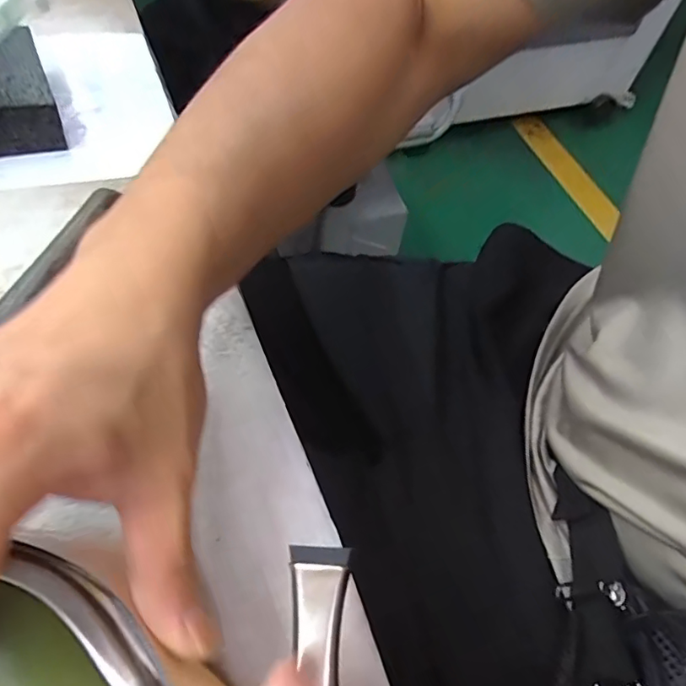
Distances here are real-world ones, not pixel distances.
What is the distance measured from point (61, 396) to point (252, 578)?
0.405 feet

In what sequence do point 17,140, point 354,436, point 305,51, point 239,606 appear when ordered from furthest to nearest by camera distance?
1. point 354,436
2. point 17,140
3. point 305,51
4. point 239,606

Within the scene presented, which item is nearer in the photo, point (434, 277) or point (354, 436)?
point (354, 436)

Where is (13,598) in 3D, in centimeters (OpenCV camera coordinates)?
(-10.1, 7.8, 14.0)

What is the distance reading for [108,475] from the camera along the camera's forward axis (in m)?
0.149

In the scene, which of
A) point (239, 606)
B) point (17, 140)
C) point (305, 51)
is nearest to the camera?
point (239, 606)

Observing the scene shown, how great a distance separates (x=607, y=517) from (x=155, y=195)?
0.279 meters

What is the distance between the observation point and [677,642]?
0.252 meters

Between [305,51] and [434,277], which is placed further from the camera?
[434,277]

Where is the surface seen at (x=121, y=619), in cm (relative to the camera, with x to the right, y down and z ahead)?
(-7.4, 9.2, 15.5)

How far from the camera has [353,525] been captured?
0.393 meters

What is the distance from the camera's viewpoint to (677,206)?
11.42 inches

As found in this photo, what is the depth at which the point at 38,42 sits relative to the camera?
16.95 inches

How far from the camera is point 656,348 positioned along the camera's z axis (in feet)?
0.980

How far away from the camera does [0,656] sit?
13.1 centimetres

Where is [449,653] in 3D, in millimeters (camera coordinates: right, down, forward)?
(65, 195, 310)

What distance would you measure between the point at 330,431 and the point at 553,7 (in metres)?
0.294

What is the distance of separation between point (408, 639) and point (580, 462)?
0.494ft

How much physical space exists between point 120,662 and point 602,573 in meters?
0.253

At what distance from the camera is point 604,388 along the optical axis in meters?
0.318

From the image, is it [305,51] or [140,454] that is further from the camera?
[305,51]

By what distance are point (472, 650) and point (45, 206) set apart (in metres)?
0.380

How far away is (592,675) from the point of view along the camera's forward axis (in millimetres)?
274
